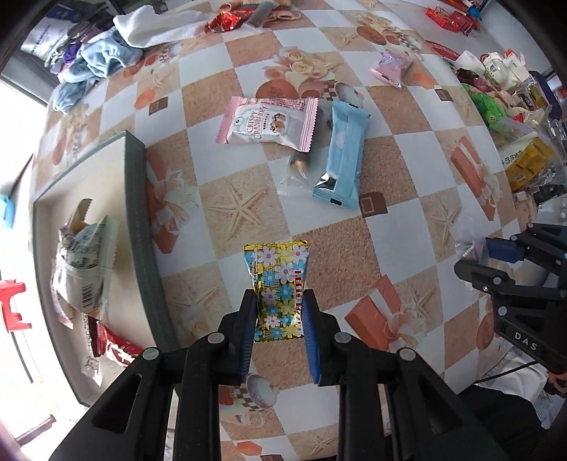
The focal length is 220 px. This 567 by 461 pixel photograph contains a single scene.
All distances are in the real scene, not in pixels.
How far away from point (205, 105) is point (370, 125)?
16.2 centimetres

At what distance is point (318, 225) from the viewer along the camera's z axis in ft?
0.560

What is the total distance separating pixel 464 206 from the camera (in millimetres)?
167

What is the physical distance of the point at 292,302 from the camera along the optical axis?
11.7 cm

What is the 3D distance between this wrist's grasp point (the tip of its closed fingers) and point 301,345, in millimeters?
66

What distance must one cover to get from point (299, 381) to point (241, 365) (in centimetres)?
12.8

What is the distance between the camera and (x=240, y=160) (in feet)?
0.571

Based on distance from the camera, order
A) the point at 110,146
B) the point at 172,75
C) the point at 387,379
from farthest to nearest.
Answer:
1. the point at 172,75
2. the point at 110,146
3. the point at 387,379

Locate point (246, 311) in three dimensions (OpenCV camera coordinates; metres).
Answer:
(-0.015, 0.032, 0.098)

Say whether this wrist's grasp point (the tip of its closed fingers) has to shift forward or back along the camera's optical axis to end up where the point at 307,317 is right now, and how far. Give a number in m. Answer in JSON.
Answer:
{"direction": "back", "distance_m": 0.033}

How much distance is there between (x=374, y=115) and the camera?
6.83 inches

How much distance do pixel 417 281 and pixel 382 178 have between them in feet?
0.324

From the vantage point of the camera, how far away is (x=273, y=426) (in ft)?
0.533

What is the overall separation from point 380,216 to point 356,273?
5.3cm

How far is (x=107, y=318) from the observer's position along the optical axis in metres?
0.151

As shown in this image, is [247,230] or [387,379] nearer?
[387,379]

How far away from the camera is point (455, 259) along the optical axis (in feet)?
0.543

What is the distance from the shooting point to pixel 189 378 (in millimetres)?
55

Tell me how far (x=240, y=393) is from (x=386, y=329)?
0.478 ft

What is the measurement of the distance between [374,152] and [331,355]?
17.2 centimetres

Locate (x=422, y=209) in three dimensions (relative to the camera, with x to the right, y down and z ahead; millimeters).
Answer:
(134, -30, 169)

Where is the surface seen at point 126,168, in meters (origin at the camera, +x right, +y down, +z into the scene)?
(-0.126, -0.061, 0.141)

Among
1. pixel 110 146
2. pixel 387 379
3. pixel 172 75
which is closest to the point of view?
pixel 387 379

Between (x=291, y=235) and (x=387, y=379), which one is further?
(x=291, y=235)

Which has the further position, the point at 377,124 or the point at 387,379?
the point at 377,124

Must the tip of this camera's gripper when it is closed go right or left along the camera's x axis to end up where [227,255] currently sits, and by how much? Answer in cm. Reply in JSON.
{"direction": "left", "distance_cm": 4.0}

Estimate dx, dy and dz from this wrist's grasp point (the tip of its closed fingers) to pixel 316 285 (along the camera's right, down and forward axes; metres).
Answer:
(0.031, 0.000, 0.038)
